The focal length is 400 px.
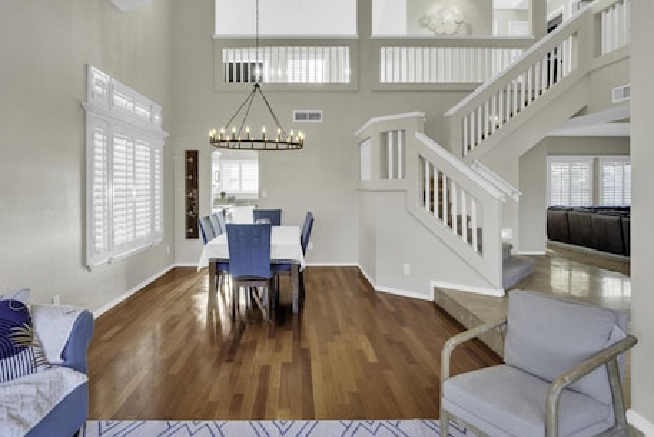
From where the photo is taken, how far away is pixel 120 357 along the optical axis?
3175 mm

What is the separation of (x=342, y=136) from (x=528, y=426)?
566 cm

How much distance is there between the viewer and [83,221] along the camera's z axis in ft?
12.5

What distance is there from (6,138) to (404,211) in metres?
3.97

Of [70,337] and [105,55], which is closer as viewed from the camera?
[70,337]

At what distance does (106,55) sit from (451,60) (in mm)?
5421

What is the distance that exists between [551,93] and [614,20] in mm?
1090

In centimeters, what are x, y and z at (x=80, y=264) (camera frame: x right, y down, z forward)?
(-240, 44, 379)

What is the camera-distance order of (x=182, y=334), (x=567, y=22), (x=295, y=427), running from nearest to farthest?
1. (x=295, y=427)
2. (x=182, y=334)
3. (x=567, y=22)

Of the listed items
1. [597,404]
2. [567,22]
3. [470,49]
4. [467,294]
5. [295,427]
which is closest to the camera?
[597,404]

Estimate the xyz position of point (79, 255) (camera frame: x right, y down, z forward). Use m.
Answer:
(-2.40, 0.35, 3.76)

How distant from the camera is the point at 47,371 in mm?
1866

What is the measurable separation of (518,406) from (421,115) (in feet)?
11.7

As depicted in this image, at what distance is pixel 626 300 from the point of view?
429cm

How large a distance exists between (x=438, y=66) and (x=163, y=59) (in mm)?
4589

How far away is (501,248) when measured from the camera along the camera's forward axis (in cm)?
448

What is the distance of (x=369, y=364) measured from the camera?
10.4ft

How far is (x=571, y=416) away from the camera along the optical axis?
1764mm

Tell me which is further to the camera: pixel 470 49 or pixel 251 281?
pixel 470 49

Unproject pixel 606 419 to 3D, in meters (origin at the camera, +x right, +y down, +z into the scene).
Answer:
(1.18, 0.84, 1.88)

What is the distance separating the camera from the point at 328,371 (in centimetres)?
304

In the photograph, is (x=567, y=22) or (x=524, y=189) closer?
(x=567, y=22)

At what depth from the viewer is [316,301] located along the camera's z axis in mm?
4857
